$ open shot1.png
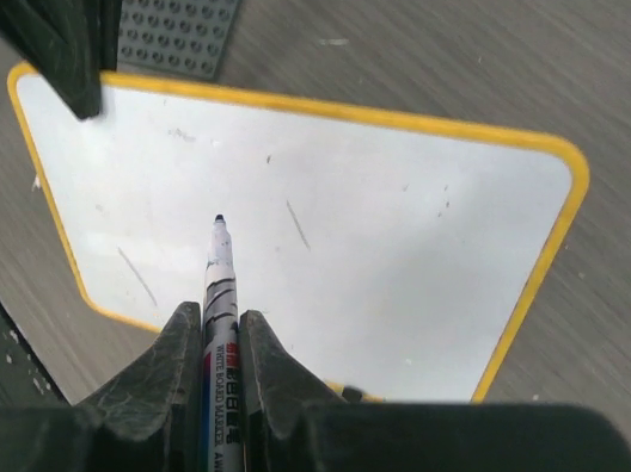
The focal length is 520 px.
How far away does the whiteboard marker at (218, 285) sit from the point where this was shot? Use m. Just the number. 0.148
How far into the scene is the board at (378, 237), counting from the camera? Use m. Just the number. 0.266
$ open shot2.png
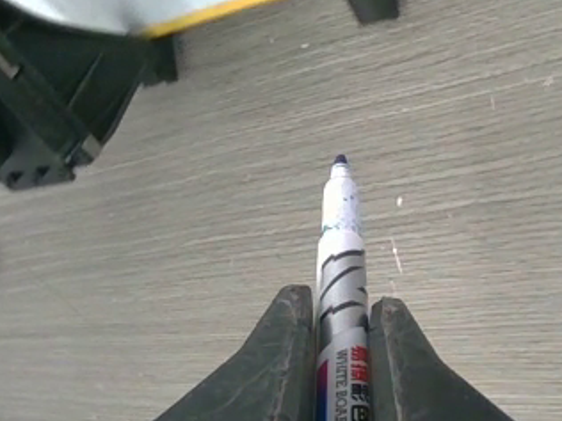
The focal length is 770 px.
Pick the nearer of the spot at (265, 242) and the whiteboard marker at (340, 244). whiteboard marker at (340, 244)
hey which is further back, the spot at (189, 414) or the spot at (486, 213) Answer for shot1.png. spot at (486, 213)
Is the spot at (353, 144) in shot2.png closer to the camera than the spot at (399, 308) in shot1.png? No.
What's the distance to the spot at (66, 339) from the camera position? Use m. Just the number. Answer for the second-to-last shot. 0.426
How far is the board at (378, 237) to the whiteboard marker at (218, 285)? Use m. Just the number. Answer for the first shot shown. 0.132
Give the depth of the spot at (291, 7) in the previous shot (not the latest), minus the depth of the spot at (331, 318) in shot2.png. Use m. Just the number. 0.312
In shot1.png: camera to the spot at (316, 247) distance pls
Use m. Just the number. 0.282
